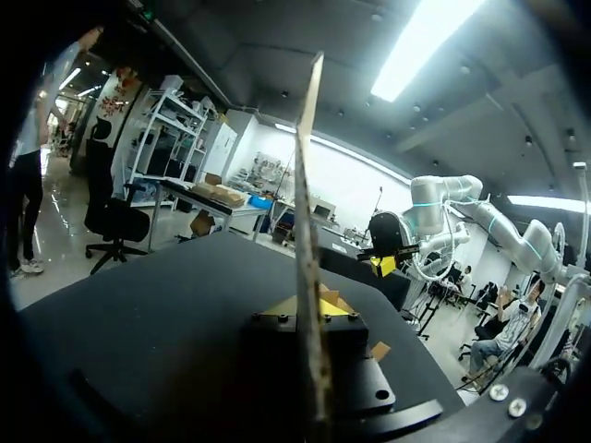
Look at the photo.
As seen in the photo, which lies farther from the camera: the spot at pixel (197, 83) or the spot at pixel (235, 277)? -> the spot at pixel (197, 83)
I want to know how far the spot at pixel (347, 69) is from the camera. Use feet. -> It's 7.8 feet away.
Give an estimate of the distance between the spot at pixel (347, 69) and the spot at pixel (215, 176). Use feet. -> That's roughly 9.0 feet.
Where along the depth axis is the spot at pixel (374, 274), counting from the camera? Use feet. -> 3.9 feet.
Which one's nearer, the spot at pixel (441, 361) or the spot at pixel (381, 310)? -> The spot at pixel (381, 310) is the nearer one.
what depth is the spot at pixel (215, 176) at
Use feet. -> 5.9 feet from the camera.
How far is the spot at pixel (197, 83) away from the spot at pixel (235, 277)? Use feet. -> Around 15.0 feet, point to point.
